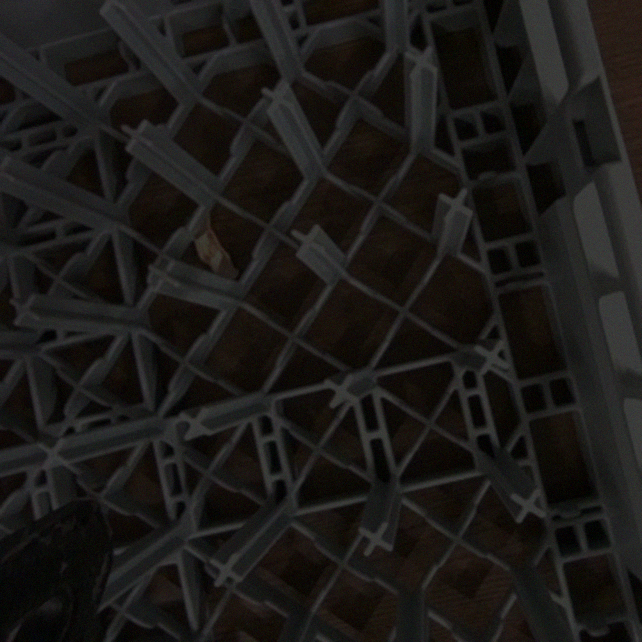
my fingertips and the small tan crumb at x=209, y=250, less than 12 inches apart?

yes

